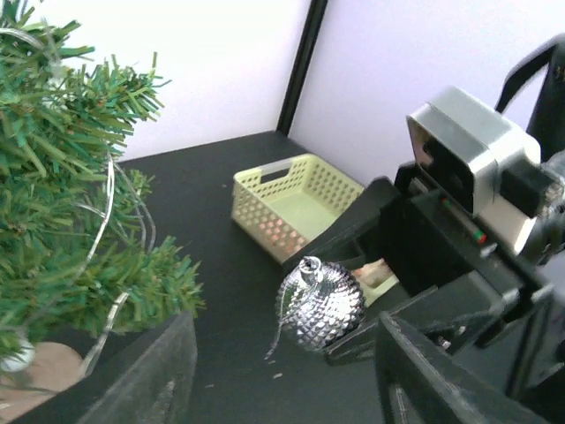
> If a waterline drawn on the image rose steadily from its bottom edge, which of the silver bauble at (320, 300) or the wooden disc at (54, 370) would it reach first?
the wooden disc
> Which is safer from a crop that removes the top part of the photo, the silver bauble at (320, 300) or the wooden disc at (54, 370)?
the wooden disc
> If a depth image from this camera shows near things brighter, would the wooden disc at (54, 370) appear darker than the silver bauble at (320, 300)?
yes
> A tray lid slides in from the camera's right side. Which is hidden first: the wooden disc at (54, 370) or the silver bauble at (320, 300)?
the silver bauble
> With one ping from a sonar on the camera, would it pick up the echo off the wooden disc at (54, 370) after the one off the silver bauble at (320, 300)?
yes
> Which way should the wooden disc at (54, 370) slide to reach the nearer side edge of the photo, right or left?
left
